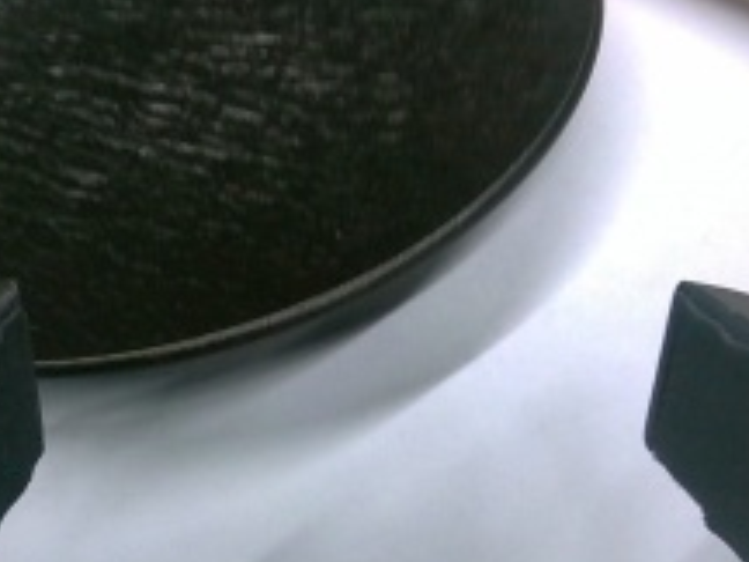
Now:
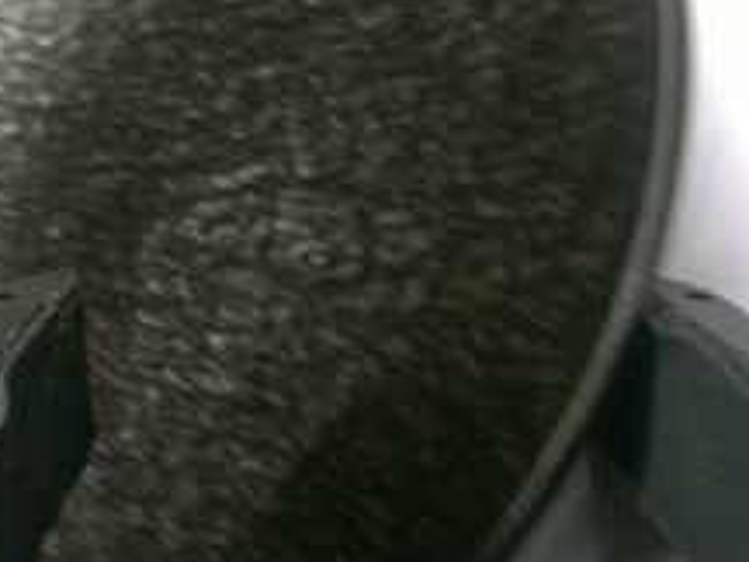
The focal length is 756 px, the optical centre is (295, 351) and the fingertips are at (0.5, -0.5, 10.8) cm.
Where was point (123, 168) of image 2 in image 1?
[134, 11]
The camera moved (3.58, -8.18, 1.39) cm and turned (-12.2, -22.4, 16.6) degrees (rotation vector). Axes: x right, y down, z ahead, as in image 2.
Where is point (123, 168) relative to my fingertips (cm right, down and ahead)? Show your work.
In image 1: (134, 11)
Lens distortion: small
With the camera's turn undone = (134, 11) rotated by (12.2, 22.4, -16.6) degrees = (305, -165)
Shift in y = -165 − 168 = -333 px
Pixels from centre = -165 − 351 = -516 px
Depth = (focal length × move down − pixels from centre × move ahead) / shift = (756 × (-8.18) − (-516) × 1.39) / (-333) = (-6184.08 − (-717.24)) / (-333) = -5466.84 / (-333) = 16.4 cm
Right of the camera = (x − centre x) × depth / focal length = (123 − 295) × 16.4 / 756 = -3.7 cm
Down from the camera = (y − centre y) × depth / focal length = (168 − 351) × 16.4 / 756 = -4.0 cm
Offset = (right, down, depth) − fingertips = (-3.7, -4.0, 16.4) − (0.5, -0.5, 10.8) = (-4.2, -3.5, 5.6) cm
Between the fingers? no
